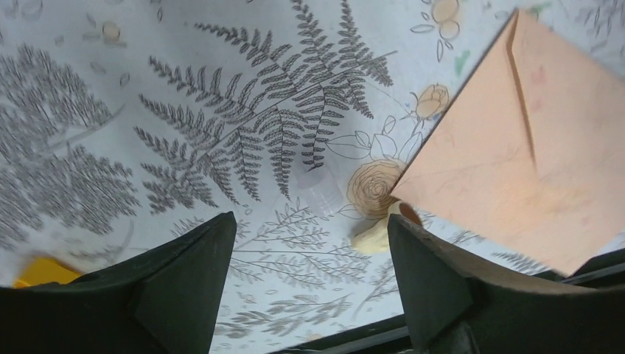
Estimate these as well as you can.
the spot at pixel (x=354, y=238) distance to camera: 20 centimetres
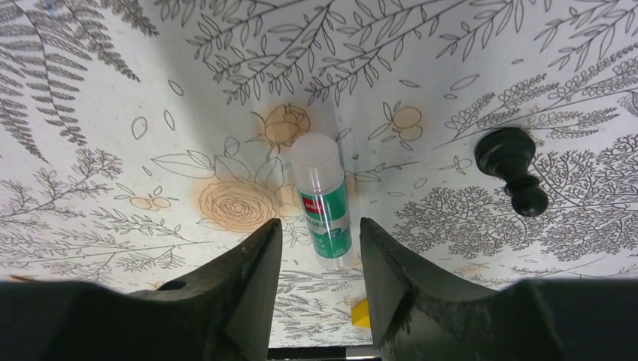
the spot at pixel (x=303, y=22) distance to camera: 9 centimetres
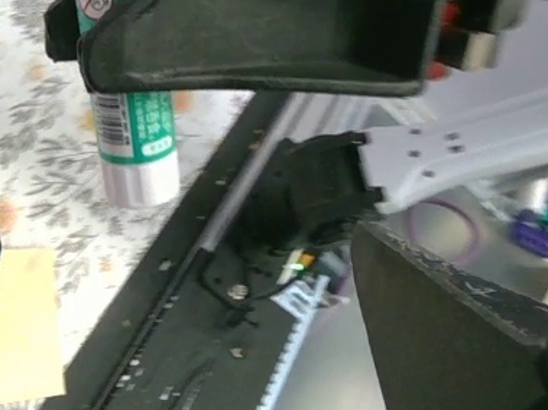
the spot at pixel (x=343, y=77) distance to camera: 15 centimetres
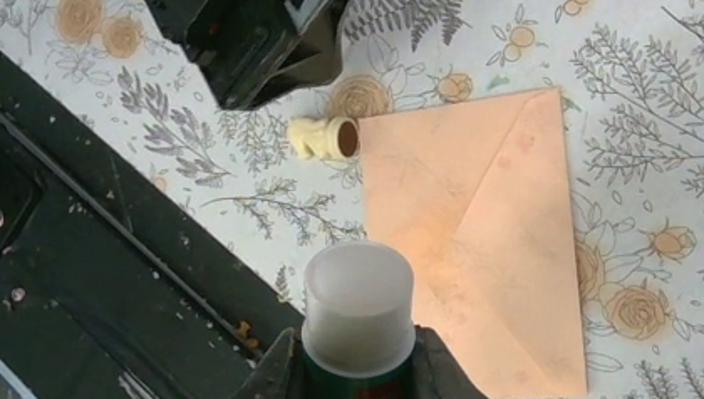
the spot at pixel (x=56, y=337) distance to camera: 47 centimetres
